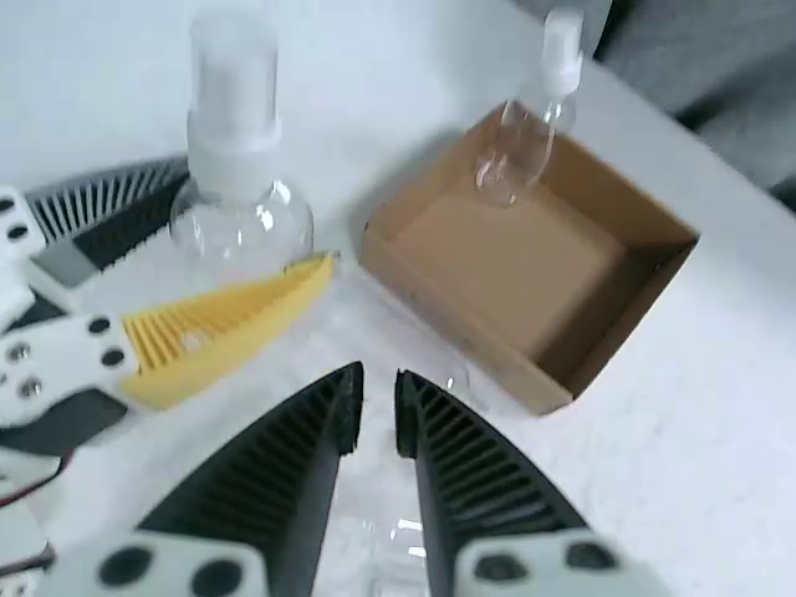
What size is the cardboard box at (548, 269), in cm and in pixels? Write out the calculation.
Actual size ≈ 17.0 cm
Opposite edges: (427, 172), (628, 333)
Apparent size = √((628 − 427)² + (333 − 172)²) = 258 px
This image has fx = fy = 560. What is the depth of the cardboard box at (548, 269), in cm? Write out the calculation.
Distance from the camera = focal length × actual size ÷ apparent size = 560 × 17.0 ÷ 258 = 36.9 cm
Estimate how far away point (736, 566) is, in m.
0.335
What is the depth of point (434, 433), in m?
0.110
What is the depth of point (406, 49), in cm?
47.2
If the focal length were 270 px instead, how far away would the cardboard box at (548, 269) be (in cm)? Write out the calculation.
Distance from the camera = focal length × actual size ÷ apparent size = 270 × 17.0 ÷ 258 = 17.8 cm
